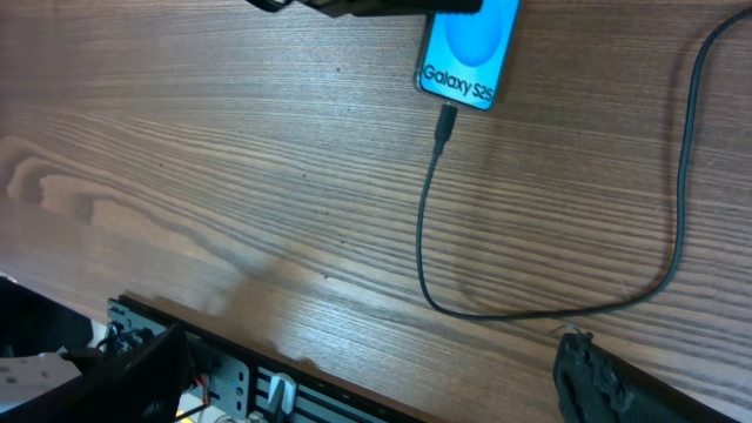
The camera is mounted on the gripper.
**What left-right and up-down translation of the end effector aligns it with the phone, leaving depth alone?
[1] right by 6 cm / down by 7 cm
[2] left by 6 cm / down by 7 cm
[3] right by 6 cm / up by 7 cm
[4] left by 6 cm / up by 7 cm**
3

**What advance is still needed to bring the fingertips level with the phone?
[1] 20 cm
[2] 11 cm
[3] 6 cm**
1

